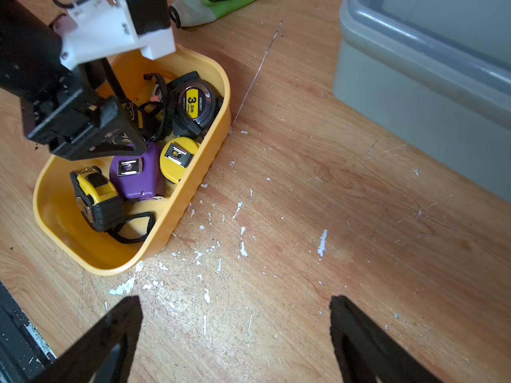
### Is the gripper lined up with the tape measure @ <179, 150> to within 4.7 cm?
No.

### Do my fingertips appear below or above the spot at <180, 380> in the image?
Above.

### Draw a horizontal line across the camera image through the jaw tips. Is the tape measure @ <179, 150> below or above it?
Above.

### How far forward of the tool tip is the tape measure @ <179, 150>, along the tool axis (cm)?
About 19.1 cm.

